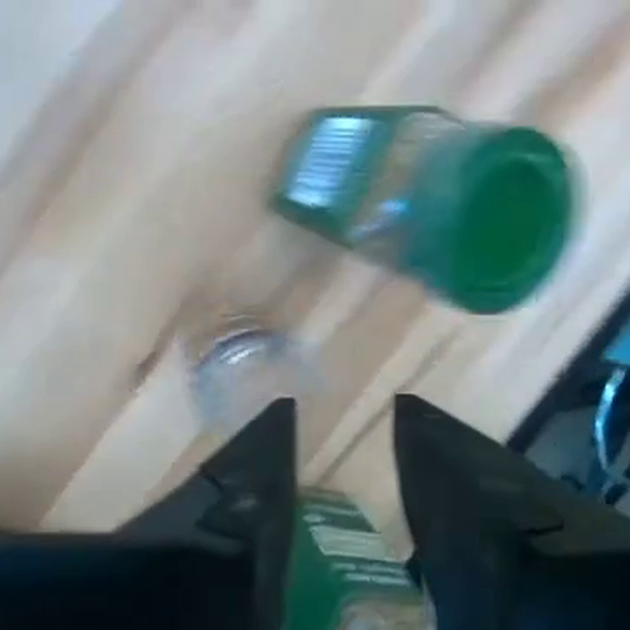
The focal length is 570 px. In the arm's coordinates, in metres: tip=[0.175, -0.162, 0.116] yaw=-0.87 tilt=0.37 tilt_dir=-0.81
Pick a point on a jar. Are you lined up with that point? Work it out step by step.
Jar: pixel (336, 552)
Going straight down, the gripper lands at: (193, 266)
Gap right in the image ≈ 0.043 m
Gap up in the image ≈ -0.115 m
Image right, in the arm's axes = (cos(yaw), sin(yaw)) = (cos(-0.87), sin(-0.87)) = (0.645, -0.764)
Image up, in the arm's axes = (-sin(yaw), cos(yaw)) = (0.764, 0.645)
Move = gap right · image right + gap up · image up = 0.043 · (0.645, -0.764) + (-0.115) · (0.764, 0.645) = (-0.060, -0.107) m
Target = tip + move = (0.175, -0.162) + (-0.060, -0.107) = (0.115, -0.269) m
Length of the move = √((-0.060)² + (-0.107)²) = 0.123 m
Lined up (within 0.02 m)? 0.123 ≥ 0.02, so no
